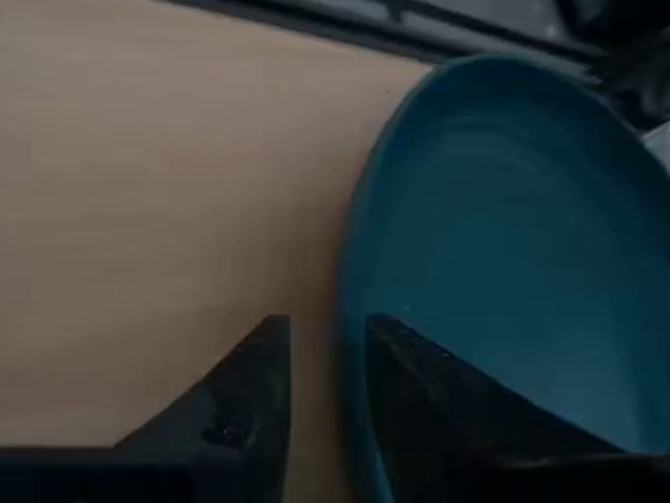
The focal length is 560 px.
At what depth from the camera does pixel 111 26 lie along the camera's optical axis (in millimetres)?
147

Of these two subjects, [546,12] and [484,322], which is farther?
[546,12]

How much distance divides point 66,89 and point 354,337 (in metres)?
0.092

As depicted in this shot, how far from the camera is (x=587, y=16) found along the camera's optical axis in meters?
2.581

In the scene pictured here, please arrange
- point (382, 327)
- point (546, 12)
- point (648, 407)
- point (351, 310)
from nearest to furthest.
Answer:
point (382, 327) < point (351, 310) < point (648, 407) < point (546, 12)

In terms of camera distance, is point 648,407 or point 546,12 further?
point 546,12

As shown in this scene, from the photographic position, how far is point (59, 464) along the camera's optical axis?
0.109ft

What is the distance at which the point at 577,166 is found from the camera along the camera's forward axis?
8.39 inches

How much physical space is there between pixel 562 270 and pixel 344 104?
9.6 cm

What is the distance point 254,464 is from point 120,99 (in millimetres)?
111

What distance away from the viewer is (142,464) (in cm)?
3.4

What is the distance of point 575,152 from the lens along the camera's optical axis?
0.692 ft

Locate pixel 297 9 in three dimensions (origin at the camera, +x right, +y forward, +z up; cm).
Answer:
(-1.4, 20.6, 9.0)

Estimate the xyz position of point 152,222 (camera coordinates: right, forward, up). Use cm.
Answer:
(-4.5, 13.4, 0.7)

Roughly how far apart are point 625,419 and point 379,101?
0.463 feet

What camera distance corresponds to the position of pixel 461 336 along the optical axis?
0.167 meters

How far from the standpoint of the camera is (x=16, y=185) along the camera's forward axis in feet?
0.377

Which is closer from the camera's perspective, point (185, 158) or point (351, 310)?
point (351, 310)

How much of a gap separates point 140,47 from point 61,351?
0.286 feet

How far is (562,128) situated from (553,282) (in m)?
0.055

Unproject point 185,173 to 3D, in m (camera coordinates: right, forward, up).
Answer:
(-0.040, 0.145, 0.021)

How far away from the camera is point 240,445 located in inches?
2.31

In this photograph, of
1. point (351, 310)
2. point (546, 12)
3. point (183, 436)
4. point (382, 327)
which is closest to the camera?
point (183, 436)
